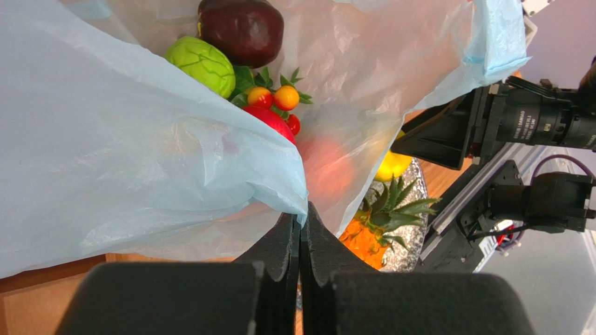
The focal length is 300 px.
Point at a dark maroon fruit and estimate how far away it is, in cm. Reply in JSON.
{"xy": [240, 23], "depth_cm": 28.5}
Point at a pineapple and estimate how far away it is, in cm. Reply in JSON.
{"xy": [367, 238], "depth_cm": 30.1}
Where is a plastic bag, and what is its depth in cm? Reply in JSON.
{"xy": [137, 159], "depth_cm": 15.7}
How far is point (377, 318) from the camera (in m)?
0.03
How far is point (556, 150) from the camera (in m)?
0.68
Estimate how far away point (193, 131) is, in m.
0.14
